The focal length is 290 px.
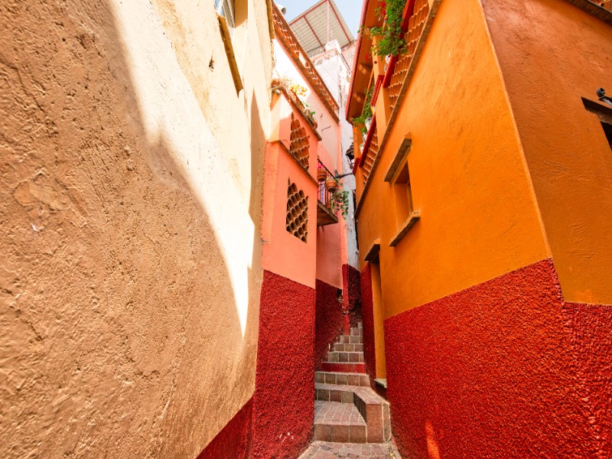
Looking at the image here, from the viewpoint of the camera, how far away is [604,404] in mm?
1378

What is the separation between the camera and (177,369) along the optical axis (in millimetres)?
1552

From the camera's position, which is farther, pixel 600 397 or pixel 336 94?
pixel 336 94

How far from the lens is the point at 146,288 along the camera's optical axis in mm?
1288

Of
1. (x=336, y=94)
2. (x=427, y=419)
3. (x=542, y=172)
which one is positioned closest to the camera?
(x=542, y=172)

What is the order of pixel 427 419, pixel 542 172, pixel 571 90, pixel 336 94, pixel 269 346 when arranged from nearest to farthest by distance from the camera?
1. pixel 542 172
2. pixel 571 90
3. pixel 427 419
4. pixel 269 346
5. pixel 336 94

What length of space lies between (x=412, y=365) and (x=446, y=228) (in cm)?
177

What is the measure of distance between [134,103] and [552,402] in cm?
252

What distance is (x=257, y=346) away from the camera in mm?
3422

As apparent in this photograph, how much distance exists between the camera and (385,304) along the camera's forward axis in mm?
4871

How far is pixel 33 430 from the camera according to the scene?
74 cm

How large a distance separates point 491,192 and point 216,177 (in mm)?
2053

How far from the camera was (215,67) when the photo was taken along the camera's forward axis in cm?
228

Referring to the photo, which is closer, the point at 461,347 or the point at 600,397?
the point at 600,397

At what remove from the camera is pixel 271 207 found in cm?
412

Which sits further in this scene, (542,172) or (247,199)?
(247,199)

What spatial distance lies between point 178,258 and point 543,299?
6.71ft

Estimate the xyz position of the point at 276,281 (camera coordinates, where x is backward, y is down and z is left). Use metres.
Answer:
(-3.98, 0.72, 0.41)

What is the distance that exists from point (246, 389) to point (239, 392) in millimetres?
251

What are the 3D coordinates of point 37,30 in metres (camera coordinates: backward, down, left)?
(-0.79, -0.54, 0.73)

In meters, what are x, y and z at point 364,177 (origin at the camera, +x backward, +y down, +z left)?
(-7.43, -1.33, -1.50)

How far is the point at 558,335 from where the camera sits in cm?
153

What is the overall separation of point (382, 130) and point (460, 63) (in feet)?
9.74
